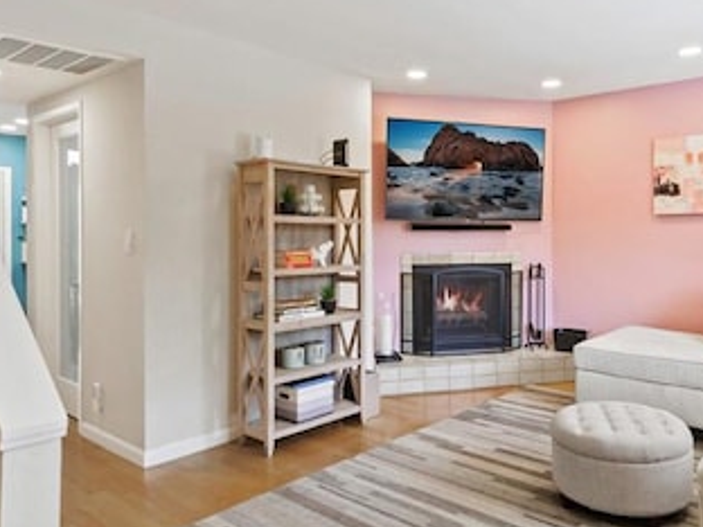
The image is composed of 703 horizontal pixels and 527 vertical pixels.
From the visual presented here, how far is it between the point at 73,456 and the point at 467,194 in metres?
3.28

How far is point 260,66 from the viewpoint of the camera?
383cm

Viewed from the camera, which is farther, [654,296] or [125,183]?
[654,296]

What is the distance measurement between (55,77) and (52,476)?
311cm

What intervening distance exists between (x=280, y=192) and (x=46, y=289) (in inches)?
79.2

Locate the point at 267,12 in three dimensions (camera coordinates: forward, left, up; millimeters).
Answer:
(3215, 412, 1316)

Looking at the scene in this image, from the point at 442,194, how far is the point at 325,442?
87.8 inches

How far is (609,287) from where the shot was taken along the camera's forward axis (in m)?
4.78

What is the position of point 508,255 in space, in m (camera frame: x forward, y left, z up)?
(5.03, -1.39, 0.07)

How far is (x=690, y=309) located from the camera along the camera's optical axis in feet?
14.1

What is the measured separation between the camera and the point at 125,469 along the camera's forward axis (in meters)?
3.37

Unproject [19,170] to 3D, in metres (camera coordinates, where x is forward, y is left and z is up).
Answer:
(6.33, 3.17, 0.91)

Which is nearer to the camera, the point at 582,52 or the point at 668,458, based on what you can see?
the point at 668,458

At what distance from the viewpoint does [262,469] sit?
3.27 meters

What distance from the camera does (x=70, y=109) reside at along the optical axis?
410 cm

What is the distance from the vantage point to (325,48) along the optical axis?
12.4 feet

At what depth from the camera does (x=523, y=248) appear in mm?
5099

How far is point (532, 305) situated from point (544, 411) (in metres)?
1.34

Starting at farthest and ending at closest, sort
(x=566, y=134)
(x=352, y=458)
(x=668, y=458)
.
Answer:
1. (x=566, y=134)
2. (x=352, y=458)
3. (x=668, y=458)

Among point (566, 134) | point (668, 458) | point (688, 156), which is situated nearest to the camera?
point (668, 458)

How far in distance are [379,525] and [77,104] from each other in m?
3.13

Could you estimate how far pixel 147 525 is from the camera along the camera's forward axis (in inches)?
107
